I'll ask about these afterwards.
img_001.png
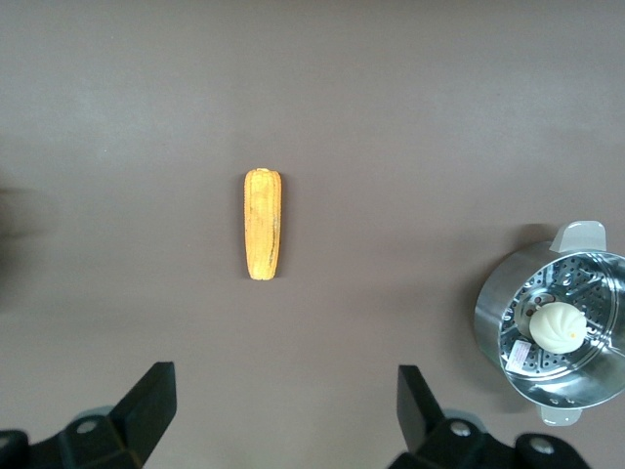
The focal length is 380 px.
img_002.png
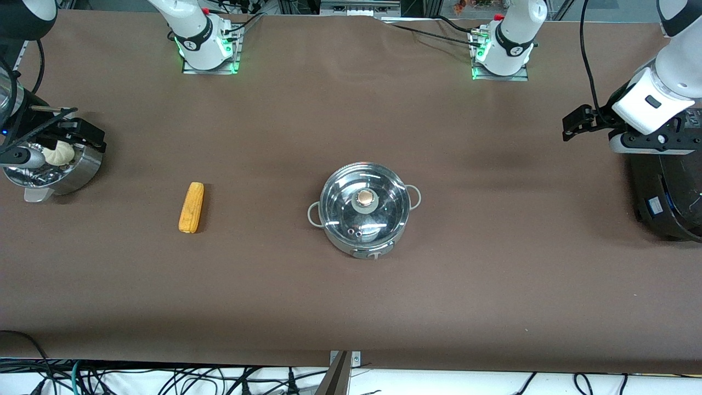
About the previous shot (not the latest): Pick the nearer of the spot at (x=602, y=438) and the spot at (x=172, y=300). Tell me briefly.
the spot at (x=172, y=300)
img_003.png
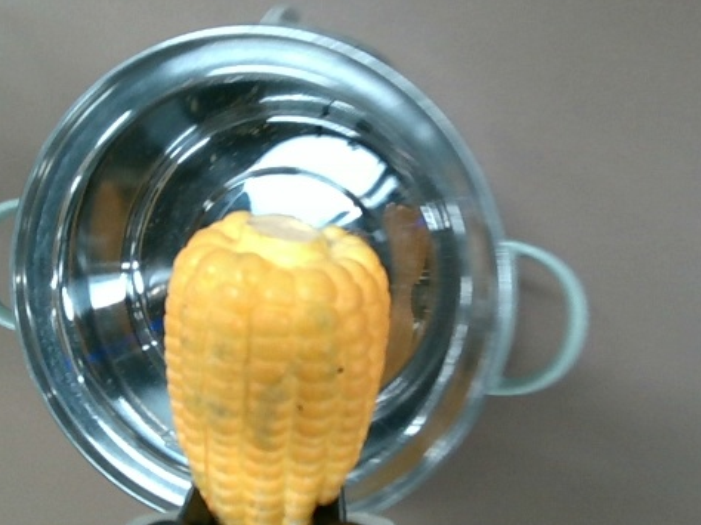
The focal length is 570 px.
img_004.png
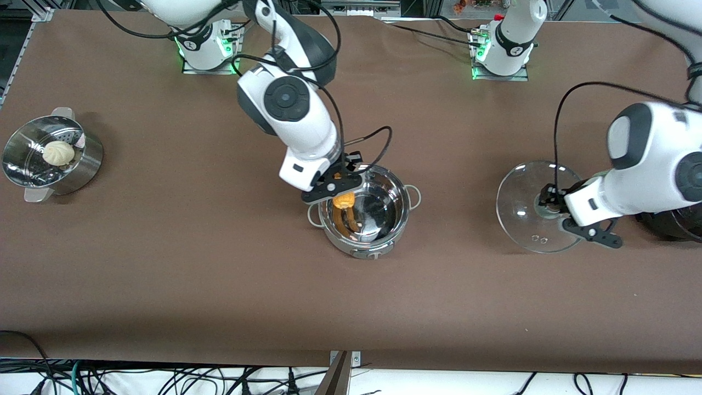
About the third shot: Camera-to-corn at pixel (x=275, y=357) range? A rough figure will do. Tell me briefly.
It's 103 millimeters away.
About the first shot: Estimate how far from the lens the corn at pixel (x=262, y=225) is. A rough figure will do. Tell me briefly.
Its depth is about 511 millimeters.
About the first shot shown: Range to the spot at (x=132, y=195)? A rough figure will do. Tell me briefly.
Looks like 539 millimeters.
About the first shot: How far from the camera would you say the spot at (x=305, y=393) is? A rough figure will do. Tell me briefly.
Close to 612 millimeters.
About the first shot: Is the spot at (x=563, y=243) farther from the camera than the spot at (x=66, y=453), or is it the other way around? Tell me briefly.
Farther: the spot at (x=563, y=243)
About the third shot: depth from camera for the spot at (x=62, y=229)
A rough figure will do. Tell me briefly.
273 millimeters, roughly.
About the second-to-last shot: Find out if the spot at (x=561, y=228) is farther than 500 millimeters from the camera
Nope.
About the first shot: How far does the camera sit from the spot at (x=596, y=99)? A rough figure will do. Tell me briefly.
Close to 548 millimeters.
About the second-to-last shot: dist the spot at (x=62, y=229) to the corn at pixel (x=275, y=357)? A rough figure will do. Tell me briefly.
The distance is about 216 millimeters.
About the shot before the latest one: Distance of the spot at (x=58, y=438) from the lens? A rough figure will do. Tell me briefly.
It's roughly 418 millimeters from the lens.
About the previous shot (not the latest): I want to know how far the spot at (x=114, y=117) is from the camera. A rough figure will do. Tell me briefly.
I'd say 260 millimeters.
